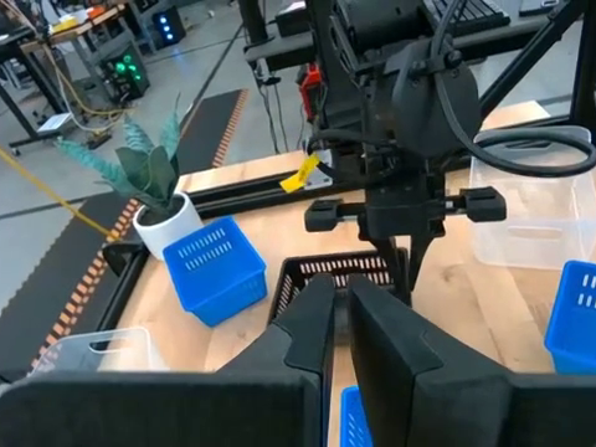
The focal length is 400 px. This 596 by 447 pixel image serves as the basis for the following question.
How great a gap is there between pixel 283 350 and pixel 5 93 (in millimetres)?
4971

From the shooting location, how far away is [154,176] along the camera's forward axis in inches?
22.81

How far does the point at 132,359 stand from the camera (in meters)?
0.476

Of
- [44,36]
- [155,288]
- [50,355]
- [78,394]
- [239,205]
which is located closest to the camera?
[78,394]

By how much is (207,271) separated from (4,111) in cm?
608.3

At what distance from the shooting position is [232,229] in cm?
61.1

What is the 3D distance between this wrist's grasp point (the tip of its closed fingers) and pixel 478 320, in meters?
0.381

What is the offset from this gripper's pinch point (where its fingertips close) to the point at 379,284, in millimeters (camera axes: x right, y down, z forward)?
(88, 55, 382)

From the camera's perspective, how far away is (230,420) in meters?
0.035

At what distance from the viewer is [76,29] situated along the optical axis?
4.150 m

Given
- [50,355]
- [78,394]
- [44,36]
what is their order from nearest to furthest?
[78,394], [50,355], [44,36]

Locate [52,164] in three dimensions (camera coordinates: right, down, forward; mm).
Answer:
(-2215, -532, 3635)

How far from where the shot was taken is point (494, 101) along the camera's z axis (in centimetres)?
59.2

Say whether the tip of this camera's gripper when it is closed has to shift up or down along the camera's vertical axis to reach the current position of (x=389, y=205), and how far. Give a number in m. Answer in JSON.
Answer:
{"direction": "up", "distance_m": 0.035}

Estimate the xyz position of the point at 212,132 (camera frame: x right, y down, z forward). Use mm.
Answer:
(-697, -747, 3310)

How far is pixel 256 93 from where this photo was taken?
3721mm

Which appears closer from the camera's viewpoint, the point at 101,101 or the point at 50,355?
the point at 50,355

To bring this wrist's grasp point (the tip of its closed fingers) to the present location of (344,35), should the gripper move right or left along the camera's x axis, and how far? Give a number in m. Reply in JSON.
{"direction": "right", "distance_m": 0.026}

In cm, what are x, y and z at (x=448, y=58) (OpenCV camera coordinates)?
(9.8, -10.7, 25.9)

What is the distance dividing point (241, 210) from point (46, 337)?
5.412ft

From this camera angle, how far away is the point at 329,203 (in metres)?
0.397

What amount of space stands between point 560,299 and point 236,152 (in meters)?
2.698

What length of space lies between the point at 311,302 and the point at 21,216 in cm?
351.3

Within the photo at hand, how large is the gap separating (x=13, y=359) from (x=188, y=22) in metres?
5.913

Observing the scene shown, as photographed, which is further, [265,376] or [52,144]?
[52,144]

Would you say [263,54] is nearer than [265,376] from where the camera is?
No

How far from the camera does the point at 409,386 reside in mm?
61
